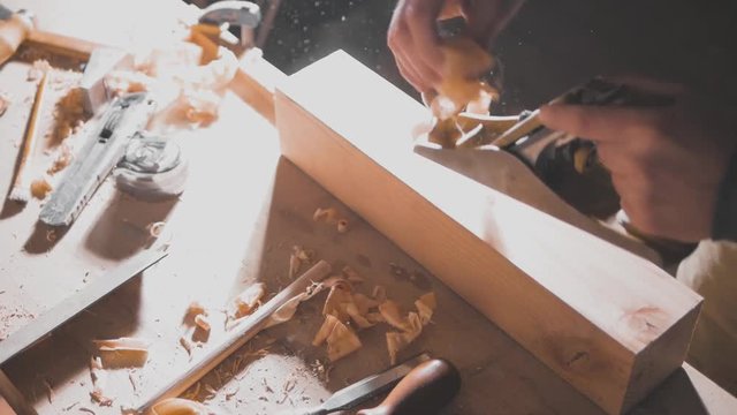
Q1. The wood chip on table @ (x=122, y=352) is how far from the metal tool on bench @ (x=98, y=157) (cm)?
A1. I get 20.7cm.

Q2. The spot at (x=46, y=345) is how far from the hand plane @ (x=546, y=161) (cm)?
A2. I get 43.2cm.

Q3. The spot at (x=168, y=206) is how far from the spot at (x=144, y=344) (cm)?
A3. I get 15.4cm.

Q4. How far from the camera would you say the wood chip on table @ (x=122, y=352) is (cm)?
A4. Roughly 86.6cm from the viewpoint.

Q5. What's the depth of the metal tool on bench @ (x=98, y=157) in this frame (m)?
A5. 0.989m, roughly.

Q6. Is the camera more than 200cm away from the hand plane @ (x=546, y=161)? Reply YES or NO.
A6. NO

